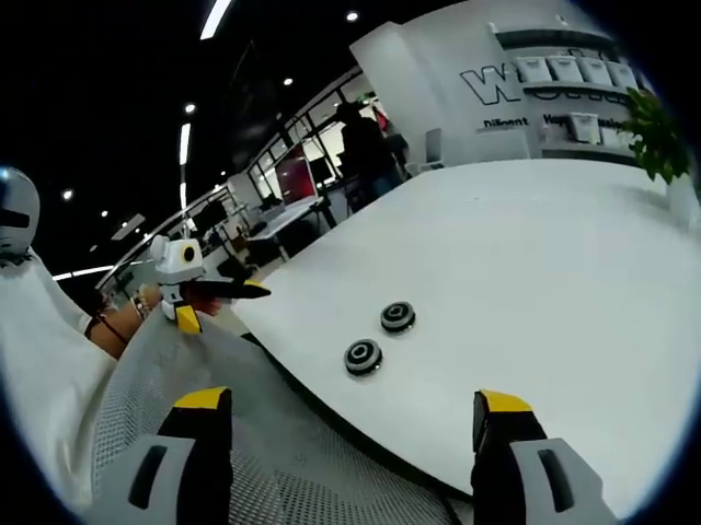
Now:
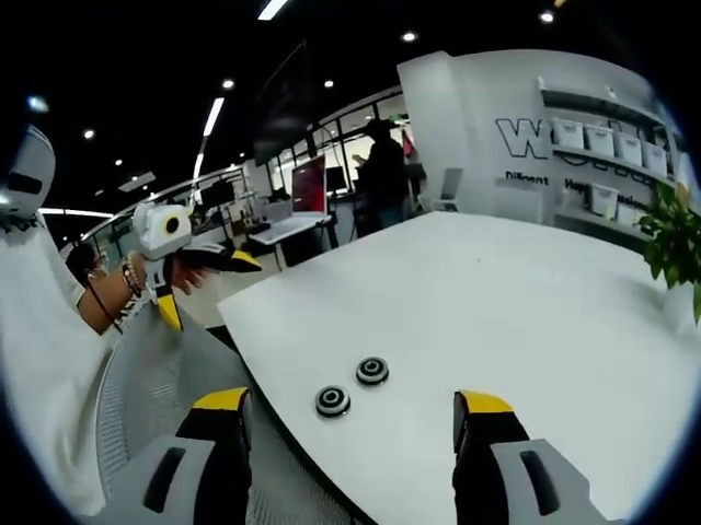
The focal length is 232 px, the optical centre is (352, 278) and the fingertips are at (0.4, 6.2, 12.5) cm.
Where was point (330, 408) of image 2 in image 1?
[360, 364]
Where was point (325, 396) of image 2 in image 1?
[354, 352]
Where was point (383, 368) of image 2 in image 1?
[408, 310]
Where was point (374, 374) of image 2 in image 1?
[399, 319]
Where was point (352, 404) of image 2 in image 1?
[383, 354]
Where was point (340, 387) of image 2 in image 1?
[367, 340]
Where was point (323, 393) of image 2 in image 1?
[351, 349]
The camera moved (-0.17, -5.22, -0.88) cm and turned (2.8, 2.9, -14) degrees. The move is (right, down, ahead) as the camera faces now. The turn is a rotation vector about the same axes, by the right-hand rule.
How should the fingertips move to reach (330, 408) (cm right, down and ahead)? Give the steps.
Match in image 1: (360, 364)
Lens distortion: too large to triangulate
Estimated depth ≈ 24.6 cm
Right of the camera ≈ -2.7 cm
Down from the camera ≈ 15.6 cm
Offset = (right, down, depth) − fingertips = (-2.7, 15.6, 24.6) − (0.4, 6.2, 12.5) = (-3.1, 9.4, 12.1) cm
Between the fingers? no
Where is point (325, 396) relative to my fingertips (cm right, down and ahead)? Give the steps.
Match in image 1: (354, 352)
Lens distortion: too large to triangulate
Estimated depth ≈ 26.0 cm
Right of the camera ≈ -3.4 cm
Down from the camera ≈ 14.6 cm
Offset = (right, down, depth) − fingertips = (-3.4, 14.6, 26.0) − (0.4, 6.2, 12.5) = (-3.8, 8.4, 13.5) cm
Between the fingers? no
